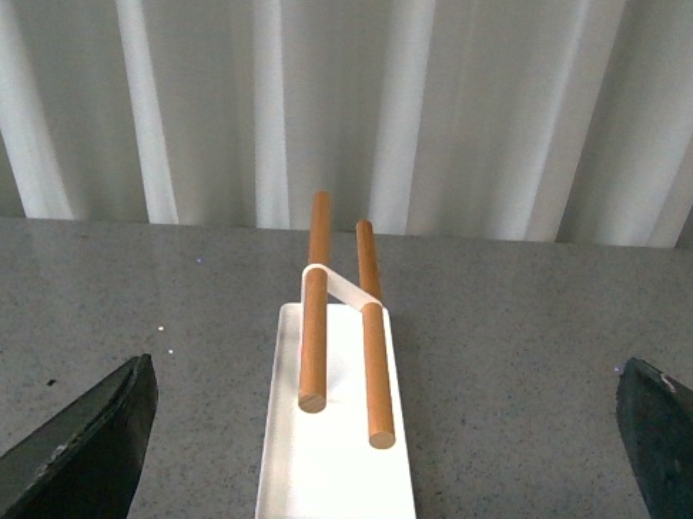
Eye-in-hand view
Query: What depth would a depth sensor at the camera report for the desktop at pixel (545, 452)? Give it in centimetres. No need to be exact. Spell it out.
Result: Forty-four centimetres
